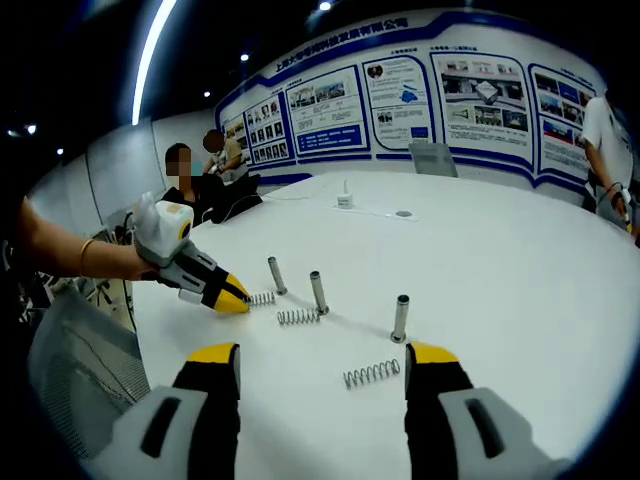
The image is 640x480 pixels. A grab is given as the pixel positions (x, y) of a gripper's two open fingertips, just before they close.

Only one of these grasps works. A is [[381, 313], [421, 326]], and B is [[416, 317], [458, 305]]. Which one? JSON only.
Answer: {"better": "A", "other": "misses"}

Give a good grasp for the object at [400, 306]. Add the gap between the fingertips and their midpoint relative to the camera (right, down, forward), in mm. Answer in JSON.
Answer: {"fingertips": [[381, 324], [418, 317]], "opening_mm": 39, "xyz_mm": [75, 73, 189]}

